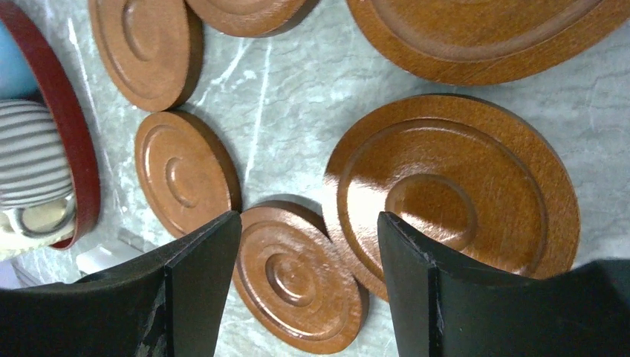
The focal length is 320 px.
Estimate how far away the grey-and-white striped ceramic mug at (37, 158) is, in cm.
29.9
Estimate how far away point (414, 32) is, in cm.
12.6
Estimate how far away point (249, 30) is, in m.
0.165
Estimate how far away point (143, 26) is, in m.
0.214
